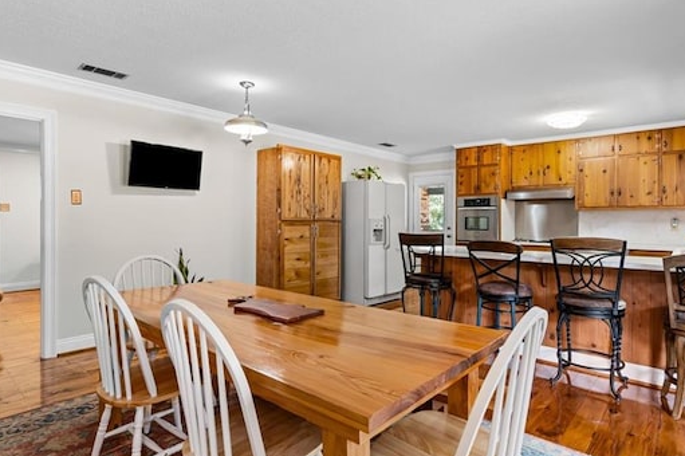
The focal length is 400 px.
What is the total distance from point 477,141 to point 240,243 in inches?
145

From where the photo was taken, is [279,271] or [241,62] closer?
[241,62]

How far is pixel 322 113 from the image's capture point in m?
4.50

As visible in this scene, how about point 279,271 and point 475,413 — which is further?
point 279,271

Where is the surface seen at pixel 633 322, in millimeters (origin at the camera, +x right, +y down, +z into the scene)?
(2129, 690, 2909)

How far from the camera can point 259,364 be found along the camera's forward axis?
50.1 inches

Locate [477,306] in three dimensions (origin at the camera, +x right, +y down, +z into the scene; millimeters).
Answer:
(1087, 626, 3211)

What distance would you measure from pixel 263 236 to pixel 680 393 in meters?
4.00

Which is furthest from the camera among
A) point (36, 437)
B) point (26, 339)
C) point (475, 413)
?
point (26, 339)

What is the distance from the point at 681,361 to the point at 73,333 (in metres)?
4.55

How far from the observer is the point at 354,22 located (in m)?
2.43

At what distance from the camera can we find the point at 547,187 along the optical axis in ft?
18.2

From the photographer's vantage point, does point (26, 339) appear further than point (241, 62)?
Yes

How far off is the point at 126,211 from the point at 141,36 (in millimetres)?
1811

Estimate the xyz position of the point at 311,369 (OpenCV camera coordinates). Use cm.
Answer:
(-9, 43, 123)

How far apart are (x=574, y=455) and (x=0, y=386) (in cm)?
366

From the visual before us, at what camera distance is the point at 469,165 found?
6.08 metres

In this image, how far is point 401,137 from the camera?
5758mm

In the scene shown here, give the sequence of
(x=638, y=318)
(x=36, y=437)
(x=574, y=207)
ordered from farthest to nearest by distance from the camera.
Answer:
1. (x=574, y=207)
2. (x=638, y=318)
3. (x=36, y=437)

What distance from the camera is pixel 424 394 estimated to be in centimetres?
111

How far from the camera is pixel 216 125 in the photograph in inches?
179

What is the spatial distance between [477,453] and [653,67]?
3325 millimetres

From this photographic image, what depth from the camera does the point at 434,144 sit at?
20.4 feet
